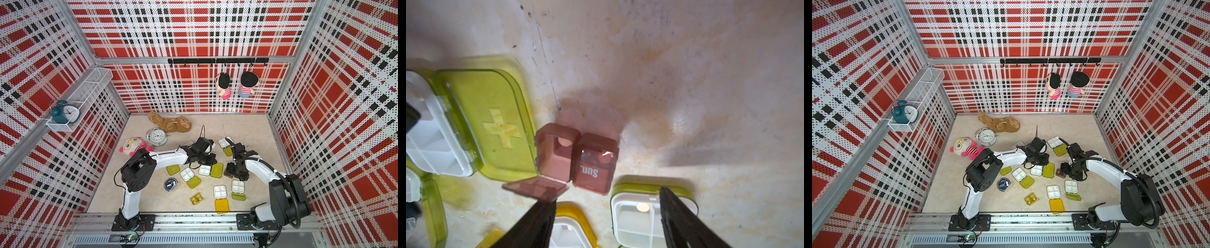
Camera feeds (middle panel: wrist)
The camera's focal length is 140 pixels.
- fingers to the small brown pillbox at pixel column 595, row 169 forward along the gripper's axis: 0.9 cm
